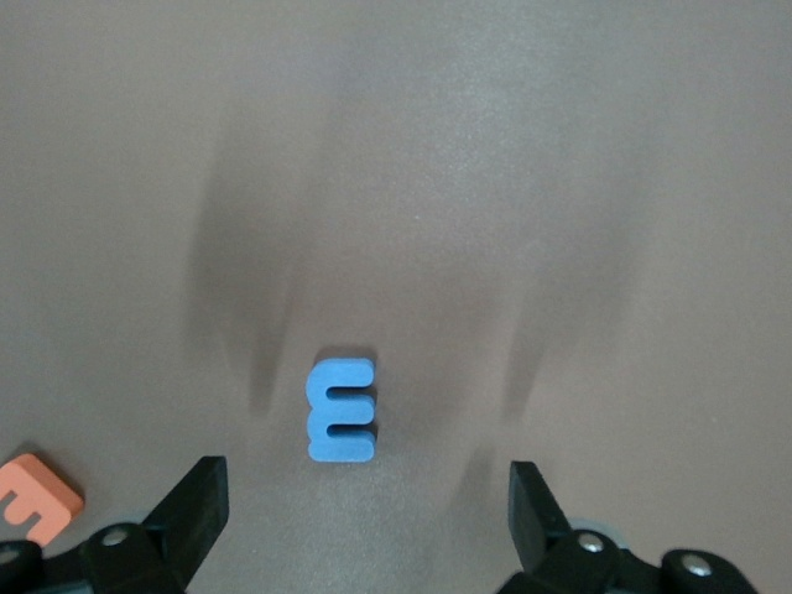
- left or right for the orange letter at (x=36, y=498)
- left
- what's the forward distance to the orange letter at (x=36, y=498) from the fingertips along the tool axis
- 0.4 inches
